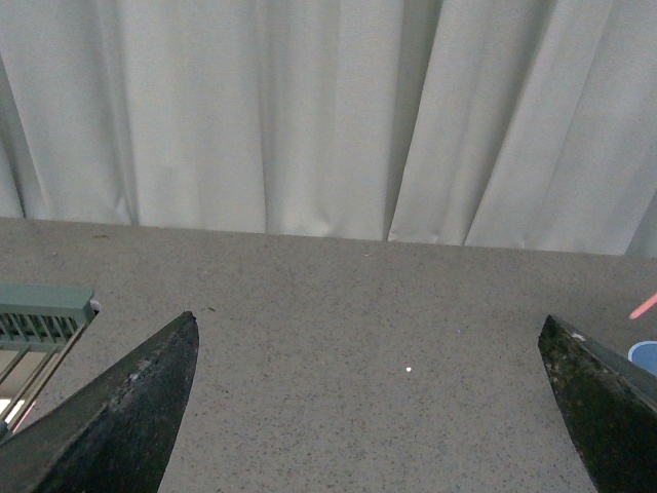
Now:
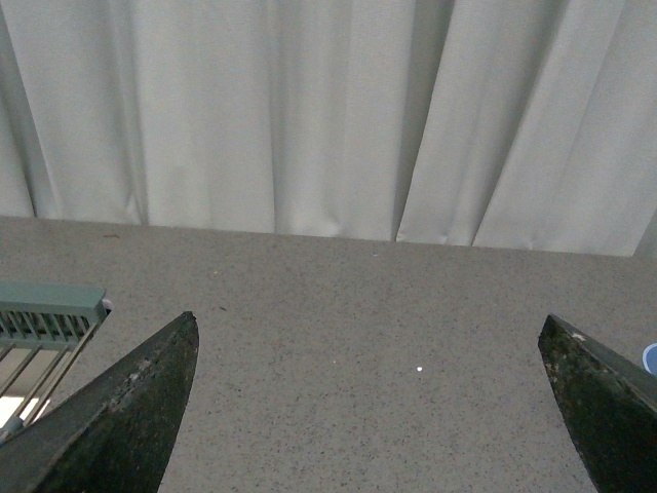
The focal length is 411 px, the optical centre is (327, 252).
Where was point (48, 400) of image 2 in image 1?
[34, 402]
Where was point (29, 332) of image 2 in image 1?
[16, 333]
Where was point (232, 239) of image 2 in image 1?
[223, 239]
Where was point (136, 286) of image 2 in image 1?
[124, 286]
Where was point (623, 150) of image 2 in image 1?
[614, 149]
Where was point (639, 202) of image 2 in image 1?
[630, 201]
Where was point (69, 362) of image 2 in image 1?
[56, 363]
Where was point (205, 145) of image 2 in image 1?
[195, 145]
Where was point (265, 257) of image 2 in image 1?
[255, 257]
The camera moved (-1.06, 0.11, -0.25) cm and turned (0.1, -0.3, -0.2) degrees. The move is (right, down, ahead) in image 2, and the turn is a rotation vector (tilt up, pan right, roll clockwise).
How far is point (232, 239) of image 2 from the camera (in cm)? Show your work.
Same point in image 1: (223, 239)
Lens distortion: small
With the camera's turn undone = (223, 239) rotated by (-0.1, 0.3, 0.2) degrees = (225, 239)
Parallax in x = 225 - 232 = -7 px, too small to triangulate
Depth by eye ~ 63.5 cm
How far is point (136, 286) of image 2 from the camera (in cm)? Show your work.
Same point in image 1: (124, 286)
Lens distortion: small
With the camera's turn undone = (124, 286) rotated by (-0.1, 0.3, 0.2) degrees = (127, 286)
Parallax in x = 127 - 136 = -9 px, too small to triangulate
Depth by eye ~ 53.6 cm
